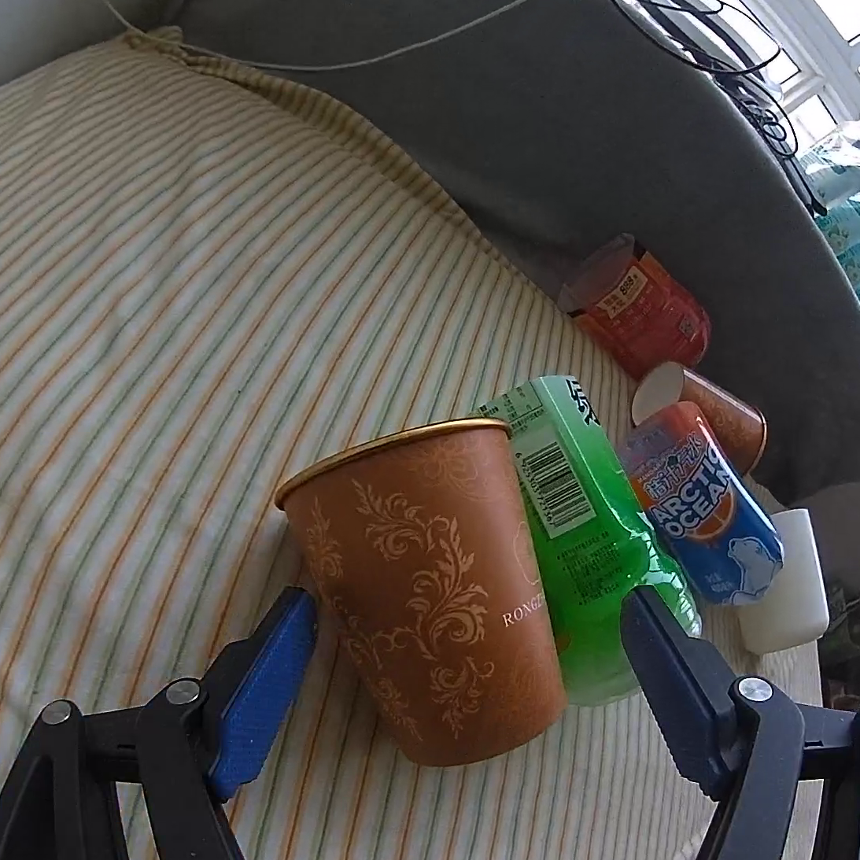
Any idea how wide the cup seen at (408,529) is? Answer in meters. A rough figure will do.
Measured across, the cup seen at (408,529) comes to 0.05 metres.
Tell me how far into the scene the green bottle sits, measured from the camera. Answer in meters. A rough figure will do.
The depth of the green bottle is 0.16 metres.
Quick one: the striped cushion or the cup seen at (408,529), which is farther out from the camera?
Of the two, the cup seen at (408,529) and the striped cushion, the farther is the striped cushion.
